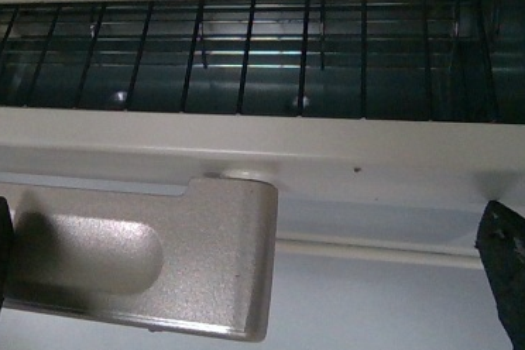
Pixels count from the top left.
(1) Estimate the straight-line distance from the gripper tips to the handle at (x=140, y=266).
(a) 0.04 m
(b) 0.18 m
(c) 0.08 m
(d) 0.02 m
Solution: (d)
